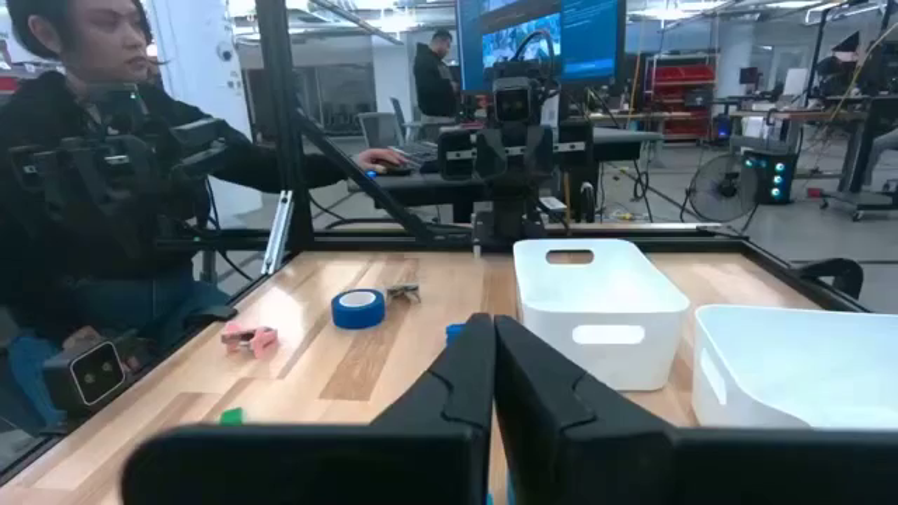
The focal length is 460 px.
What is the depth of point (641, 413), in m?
0.062
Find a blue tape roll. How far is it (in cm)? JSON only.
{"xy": [359, 303], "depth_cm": 53.5}
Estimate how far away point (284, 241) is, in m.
0.729
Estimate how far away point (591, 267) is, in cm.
55.1
